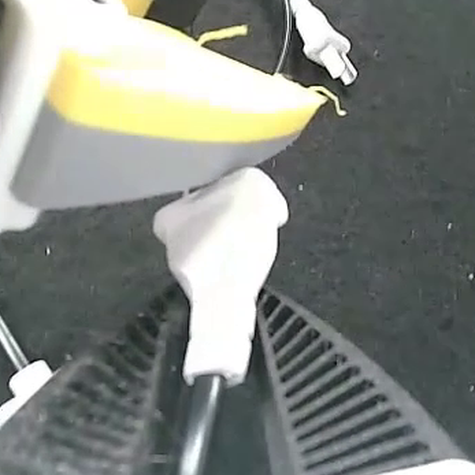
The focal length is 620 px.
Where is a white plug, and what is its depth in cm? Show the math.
Position in the image: (327, 48)
Opposite edges: (292, 10), (355, 77)
Size in the image = √((355 − 292)² + (77 − 10)²) = 92 px
Real size ≈ 4.1 cm
Depth = focal length × real size ÷ size in the image = 620 × 4.1 ÷ 92 = 27.6 cm
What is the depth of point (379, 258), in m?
0.239
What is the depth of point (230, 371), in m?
0.105
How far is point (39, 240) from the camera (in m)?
0.215
